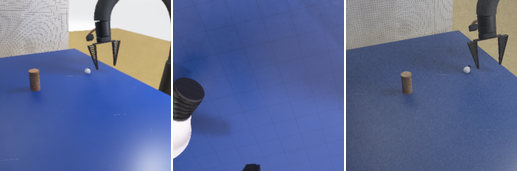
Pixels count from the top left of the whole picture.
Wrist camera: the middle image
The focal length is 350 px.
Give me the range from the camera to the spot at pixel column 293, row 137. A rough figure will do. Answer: Around 19 centimeters
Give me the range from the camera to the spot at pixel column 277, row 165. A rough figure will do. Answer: Around 20 centimeters
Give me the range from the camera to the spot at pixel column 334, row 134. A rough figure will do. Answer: Around 19 centimeters
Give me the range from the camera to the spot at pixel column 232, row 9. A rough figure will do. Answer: Around 14 centimeters
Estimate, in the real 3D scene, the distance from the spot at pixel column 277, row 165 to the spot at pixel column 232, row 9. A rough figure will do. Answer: Around 10 centimeters
